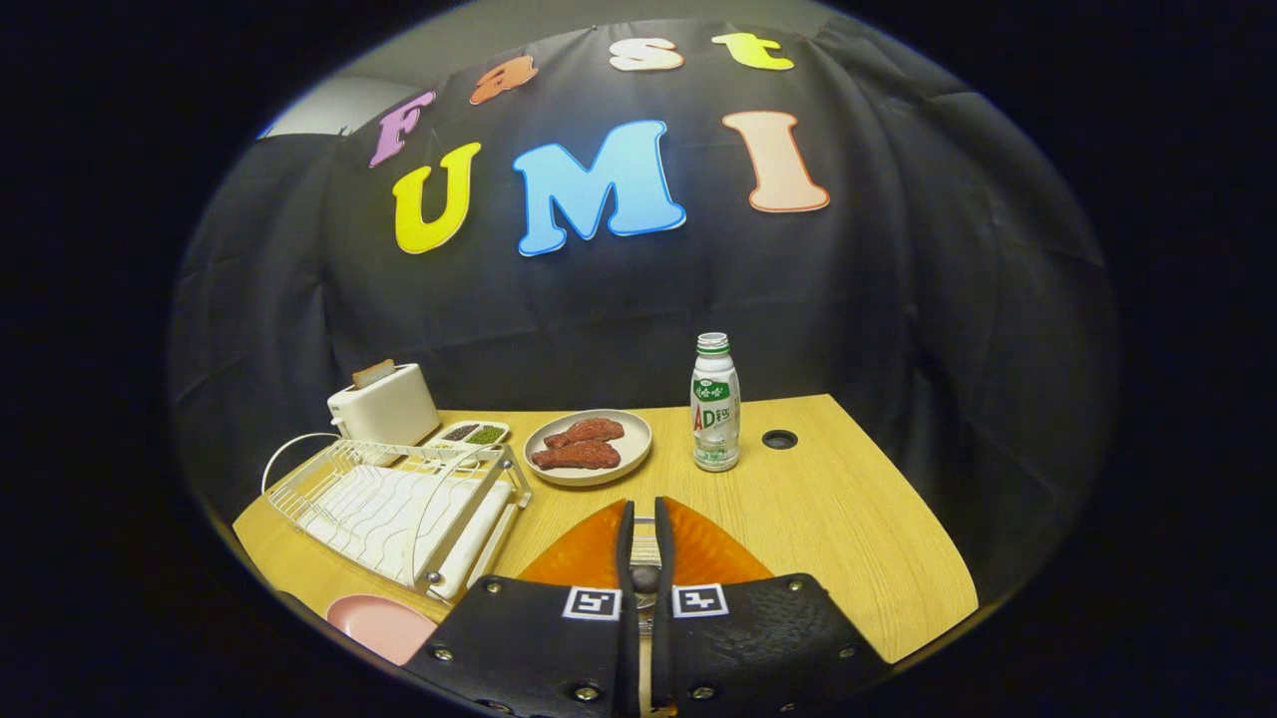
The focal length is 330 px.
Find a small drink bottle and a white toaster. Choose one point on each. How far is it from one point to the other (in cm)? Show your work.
Small drink bottle: at (716, 403), depth ≈ 36.6 cm
White toaster: at (384, 403), depth ≈ 45.1 cm
Difference in the image plane ≈ 55.9 cm
Depth difference = 45.1 - 36.6 = 8.5 cm
Straight-line distance = sqrt(difference in the image plane^2 + depth difference^2) = sqrt(55.9^2 + 8.5^2) = 56.5 cm
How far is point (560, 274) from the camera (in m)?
0.593
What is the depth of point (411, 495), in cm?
34.7
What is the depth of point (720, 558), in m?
0.087
